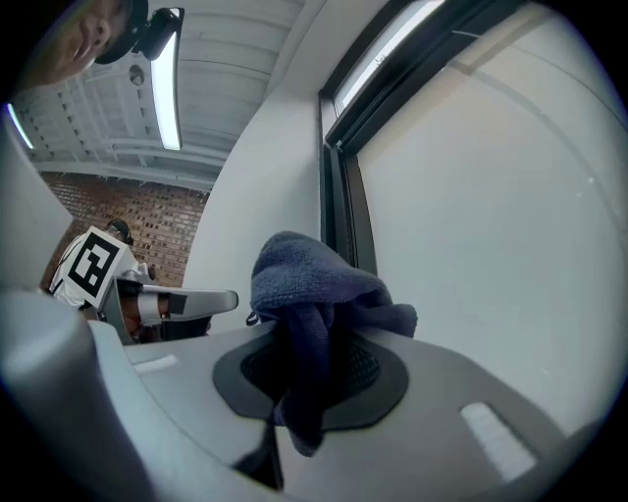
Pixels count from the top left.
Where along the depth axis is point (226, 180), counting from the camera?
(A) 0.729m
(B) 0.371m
(B) 0.371m
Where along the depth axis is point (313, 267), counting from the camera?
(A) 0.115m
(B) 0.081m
(B) 0.081m
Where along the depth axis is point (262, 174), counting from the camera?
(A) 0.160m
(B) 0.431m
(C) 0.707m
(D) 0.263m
(B) 0.431m
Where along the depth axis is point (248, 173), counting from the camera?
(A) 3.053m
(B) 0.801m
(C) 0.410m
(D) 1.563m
(C) 0.410m
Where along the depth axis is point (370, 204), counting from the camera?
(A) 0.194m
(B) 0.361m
(B) 0.361m
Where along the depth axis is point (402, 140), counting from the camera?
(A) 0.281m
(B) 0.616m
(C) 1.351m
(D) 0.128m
(A) 0.281m
